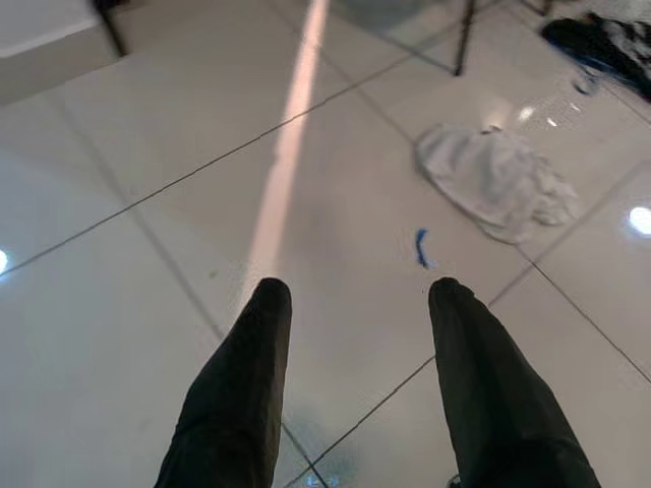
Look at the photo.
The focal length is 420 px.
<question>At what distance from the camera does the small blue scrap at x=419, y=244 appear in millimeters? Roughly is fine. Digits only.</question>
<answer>818</answer>
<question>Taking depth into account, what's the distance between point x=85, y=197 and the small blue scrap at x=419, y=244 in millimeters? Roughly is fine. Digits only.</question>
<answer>659</answer>
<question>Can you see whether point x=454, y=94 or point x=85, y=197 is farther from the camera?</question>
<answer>point x=454, y=94</answer>
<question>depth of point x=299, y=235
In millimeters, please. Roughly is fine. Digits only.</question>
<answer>802</answer>
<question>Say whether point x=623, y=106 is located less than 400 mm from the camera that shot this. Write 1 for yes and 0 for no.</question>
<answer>0</answer>
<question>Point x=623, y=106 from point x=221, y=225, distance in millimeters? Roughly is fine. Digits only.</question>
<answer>1033</answer>
